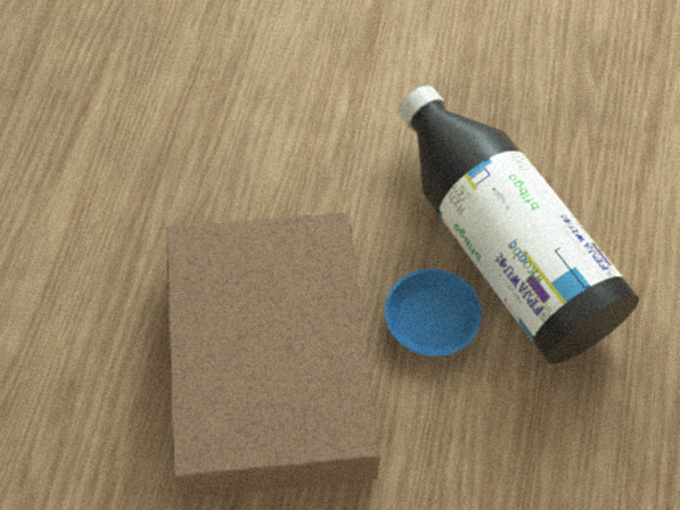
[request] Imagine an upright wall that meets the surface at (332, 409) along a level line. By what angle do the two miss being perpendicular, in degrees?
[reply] 0°.
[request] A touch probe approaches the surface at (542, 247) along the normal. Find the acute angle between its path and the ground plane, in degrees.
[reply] 76°.
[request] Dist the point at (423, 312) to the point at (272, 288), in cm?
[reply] 10.4 centimetres.
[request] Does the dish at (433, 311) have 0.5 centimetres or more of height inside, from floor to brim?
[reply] Yep.
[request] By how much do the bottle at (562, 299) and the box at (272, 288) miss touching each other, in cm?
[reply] 5.4 centimetres.
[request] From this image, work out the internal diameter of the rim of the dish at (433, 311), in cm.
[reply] 5.8 centimetres.
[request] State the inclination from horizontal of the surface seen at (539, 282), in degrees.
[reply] 38°.
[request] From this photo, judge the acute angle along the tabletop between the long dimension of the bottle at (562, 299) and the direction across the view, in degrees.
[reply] 59°.
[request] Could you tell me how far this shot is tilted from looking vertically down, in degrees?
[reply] 29°.
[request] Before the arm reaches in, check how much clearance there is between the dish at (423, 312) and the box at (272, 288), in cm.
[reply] 1.7 centimetres.
